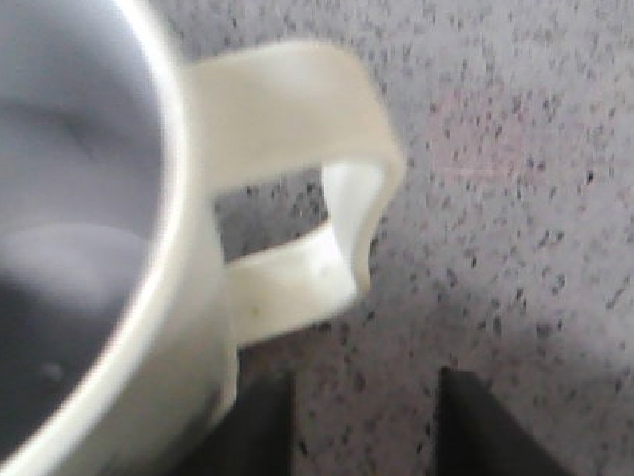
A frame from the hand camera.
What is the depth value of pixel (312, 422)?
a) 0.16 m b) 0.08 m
a)
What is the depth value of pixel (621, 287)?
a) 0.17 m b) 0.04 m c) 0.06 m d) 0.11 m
a)
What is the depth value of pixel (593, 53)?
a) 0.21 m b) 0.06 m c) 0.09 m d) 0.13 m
a)
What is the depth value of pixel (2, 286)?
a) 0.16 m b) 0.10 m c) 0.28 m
a)
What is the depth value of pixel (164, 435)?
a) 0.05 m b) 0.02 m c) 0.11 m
c)
